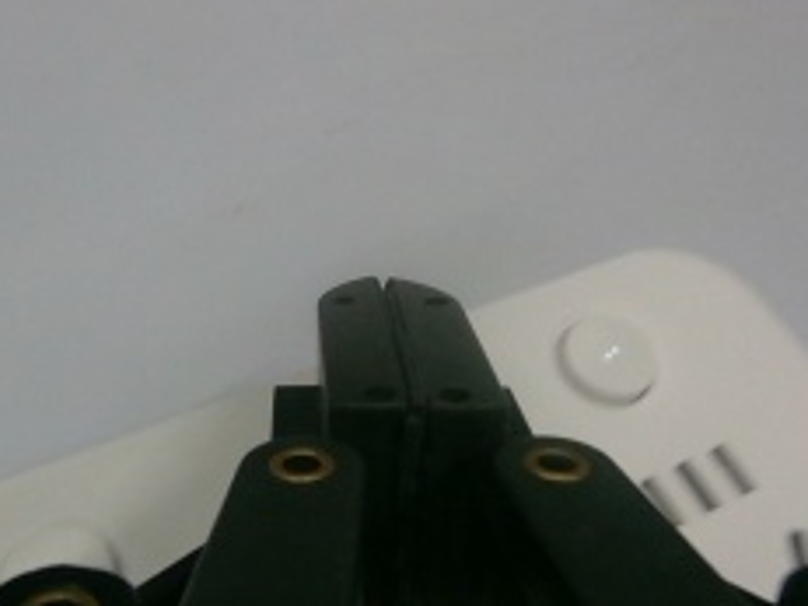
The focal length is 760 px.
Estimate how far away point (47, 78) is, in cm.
19.6
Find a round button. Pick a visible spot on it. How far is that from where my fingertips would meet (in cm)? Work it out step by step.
Where the fingertips would meet: at (396, 399), depth ≈ 11.2 cm
Round button: at (610, 362), depth ≈ 11.7 cm
Ahead = object depth - fingertip depth = 11.7 - 11.2 = 0.5 cm
Right of the fingertips ≈ 3.3 cm
Down from the fingertips ≈ -0.6 cm
Straight-line distance = √(ahead² + right² + down²) = √(0.5² + 3.3² + (-0.6)²) = 3.4 cm
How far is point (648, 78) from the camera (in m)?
0.21
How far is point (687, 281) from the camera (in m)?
0.13
